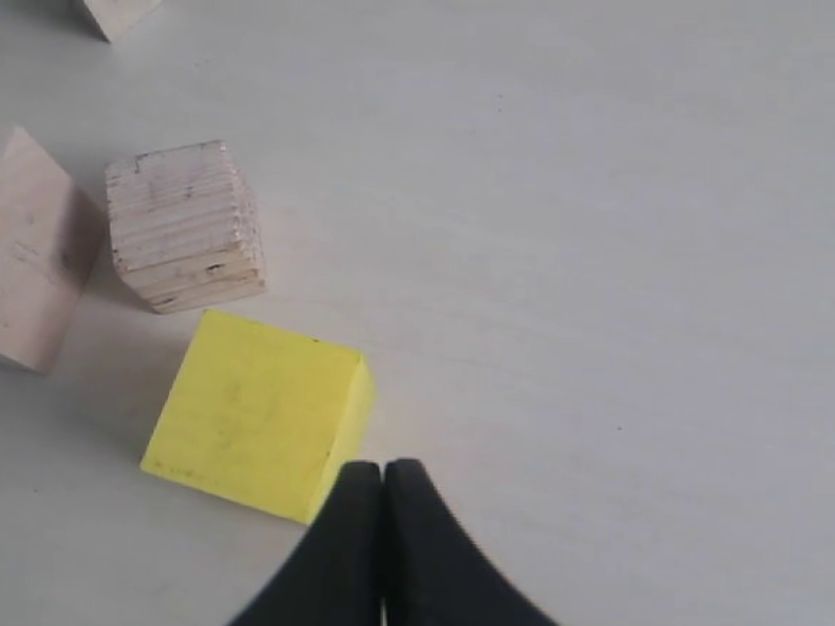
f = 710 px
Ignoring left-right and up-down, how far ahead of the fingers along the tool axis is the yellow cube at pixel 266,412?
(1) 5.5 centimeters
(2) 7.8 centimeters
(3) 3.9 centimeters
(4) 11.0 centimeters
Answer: 4
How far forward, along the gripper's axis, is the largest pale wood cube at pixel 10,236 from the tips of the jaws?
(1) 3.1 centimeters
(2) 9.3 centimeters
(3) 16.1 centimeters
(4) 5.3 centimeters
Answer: 3
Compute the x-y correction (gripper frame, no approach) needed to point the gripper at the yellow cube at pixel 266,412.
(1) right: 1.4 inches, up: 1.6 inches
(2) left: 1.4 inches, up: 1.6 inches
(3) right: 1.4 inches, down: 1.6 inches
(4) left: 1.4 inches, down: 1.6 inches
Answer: 4
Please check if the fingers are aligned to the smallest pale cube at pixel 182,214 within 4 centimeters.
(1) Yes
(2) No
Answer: 2
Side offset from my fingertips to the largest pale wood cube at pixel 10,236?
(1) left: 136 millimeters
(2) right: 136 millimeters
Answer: 1
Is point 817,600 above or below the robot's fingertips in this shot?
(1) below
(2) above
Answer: 1
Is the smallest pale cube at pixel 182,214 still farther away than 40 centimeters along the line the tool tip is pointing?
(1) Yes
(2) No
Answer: 2
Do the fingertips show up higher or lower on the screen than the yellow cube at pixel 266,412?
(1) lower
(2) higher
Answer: 1
